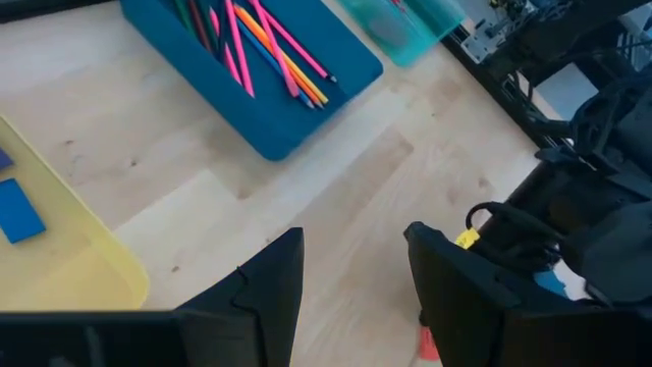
1. which way to nudge the arm for the blue eraser at (21, 223), left or right
left
2. Estimate the straight-line distance from the gripper tips to the shallow yellow plastic bin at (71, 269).
approx. 243 millimetres
3. What is the forward (approach-axis) distance from the jaw tips to the blue eraser at (21, 223)?
approx. 115 millimetres
